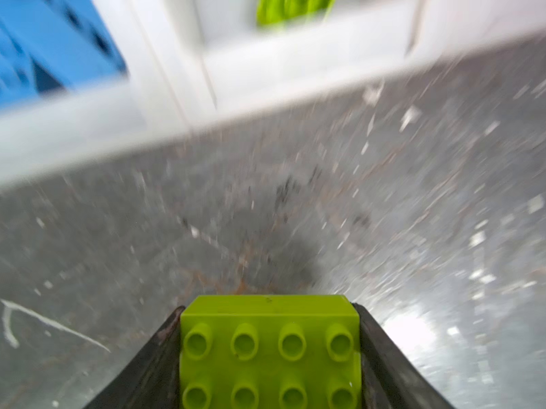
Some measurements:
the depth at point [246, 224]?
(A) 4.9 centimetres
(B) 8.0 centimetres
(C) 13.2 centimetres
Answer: C
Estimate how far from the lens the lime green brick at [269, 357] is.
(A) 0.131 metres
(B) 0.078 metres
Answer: B
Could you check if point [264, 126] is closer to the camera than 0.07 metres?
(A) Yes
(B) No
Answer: B
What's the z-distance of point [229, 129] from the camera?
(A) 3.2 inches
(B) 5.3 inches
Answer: B
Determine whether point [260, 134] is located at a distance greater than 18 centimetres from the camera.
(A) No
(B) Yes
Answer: A
